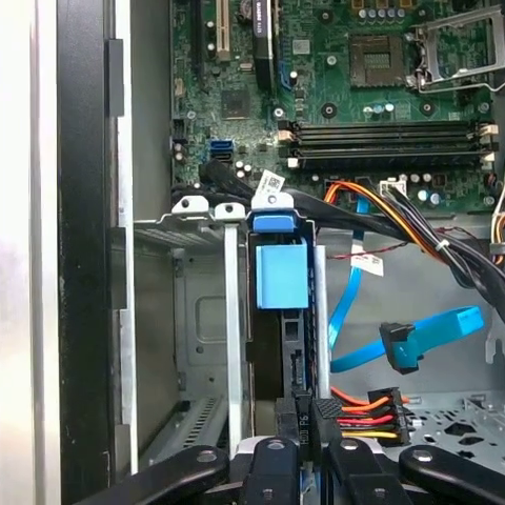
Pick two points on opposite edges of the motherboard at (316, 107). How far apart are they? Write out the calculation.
True size ≈ 24.2 cm
Endpoints: (173, 107), (490, 107)
Size in the image = 490 - 173 = 317 px
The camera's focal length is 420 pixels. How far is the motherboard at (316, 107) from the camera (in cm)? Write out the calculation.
Distance = focal length × true size / size in the image = 420 × 24.2 / 317 = 32.1 cm
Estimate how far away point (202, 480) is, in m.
0.097
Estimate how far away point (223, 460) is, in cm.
10.3
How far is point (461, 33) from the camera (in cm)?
31.6
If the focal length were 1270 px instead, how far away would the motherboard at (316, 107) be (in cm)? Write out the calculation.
Distance = focal length × true size / size in the image = 1270 × 24.2 / 317 = 97.0 cm
